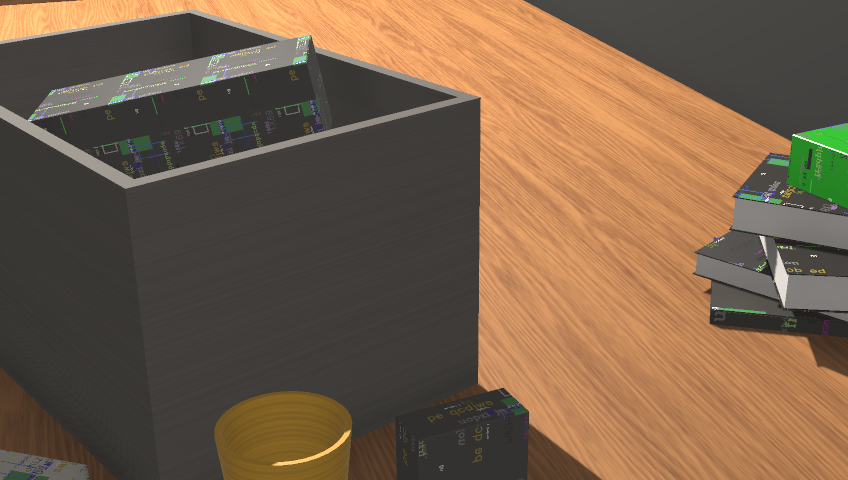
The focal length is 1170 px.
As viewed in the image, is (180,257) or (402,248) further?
(402,248)

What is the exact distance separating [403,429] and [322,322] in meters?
0.116

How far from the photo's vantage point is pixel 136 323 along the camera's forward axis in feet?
2.186

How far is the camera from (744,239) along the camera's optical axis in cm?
102.5

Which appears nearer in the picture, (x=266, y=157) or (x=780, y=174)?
(x=266, y=157)

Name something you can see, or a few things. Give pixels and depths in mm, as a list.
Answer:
- box (193, 108): 789 mm

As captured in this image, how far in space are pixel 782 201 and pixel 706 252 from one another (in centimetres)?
8.6

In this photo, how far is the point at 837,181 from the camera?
0.927m

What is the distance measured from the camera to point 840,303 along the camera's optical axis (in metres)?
0.892

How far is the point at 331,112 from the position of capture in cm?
90.5

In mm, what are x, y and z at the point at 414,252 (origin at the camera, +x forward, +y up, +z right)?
(785, -8, -6)

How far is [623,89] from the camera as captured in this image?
1590 millimetres

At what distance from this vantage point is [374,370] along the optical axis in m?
0.793

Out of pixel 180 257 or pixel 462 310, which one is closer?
pixel 180 257

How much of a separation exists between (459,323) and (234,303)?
7.70 inches

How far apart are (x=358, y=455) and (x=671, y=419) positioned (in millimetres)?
222

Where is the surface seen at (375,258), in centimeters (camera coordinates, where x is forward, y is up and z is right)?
(76.3, -1.2, -3.2)

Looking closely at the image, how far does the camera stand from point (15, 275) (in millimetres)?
811
